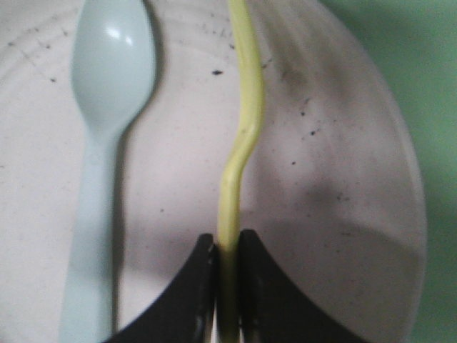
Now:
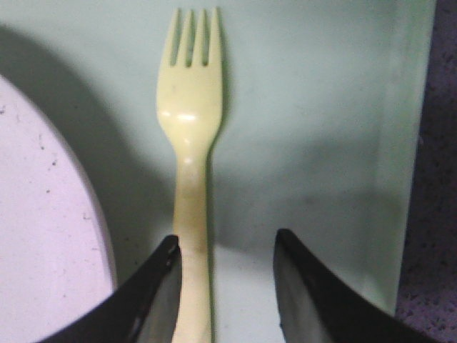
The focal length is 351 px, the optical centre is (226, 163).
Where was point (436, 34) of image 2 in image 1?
out of view
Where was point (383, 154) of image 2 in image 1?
out of view
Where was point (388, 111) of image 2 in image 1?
out of view
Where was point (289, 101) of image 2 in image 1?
out of view
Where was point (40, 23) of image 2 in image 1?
out of view
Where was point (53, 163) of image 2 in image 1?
[315, 133]
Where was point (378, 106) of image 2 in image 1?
out of view
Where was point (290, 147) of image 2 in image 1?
out of view
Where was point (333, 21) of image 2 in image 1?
out of view
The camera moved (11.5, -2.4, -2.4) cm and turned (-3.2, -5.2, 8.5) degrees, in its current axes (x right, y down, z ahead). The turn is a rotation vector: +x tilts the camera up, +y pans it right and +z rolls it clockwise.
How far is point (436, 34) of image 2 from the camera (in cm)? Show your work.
Match in image 1: out of view, so can't triangulate
Depth ≈ 12.9 cm
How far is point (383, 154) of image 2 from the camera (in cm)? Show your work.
Match in image 1: out of view, so can't triangulate
Depth ≈ 13.2 cm
